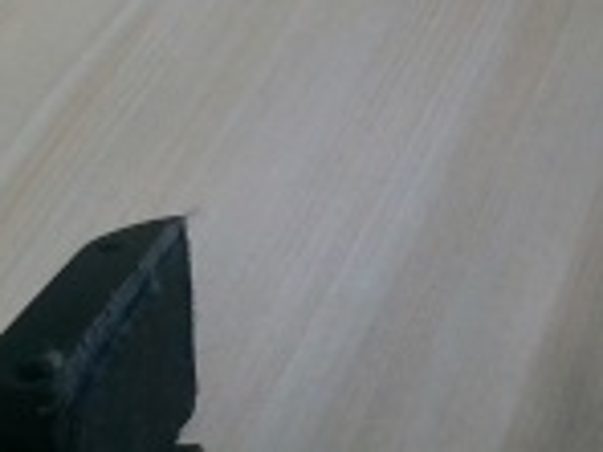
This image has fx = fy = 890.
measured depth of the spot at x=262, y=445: 15.7 cm
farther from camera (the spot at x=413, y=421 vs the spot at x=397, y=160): the spot at x=397, y=160
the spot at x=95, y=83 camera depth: 21.2 cm
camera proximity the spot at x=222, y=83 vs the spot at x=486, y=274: the spot at x=486, y=274
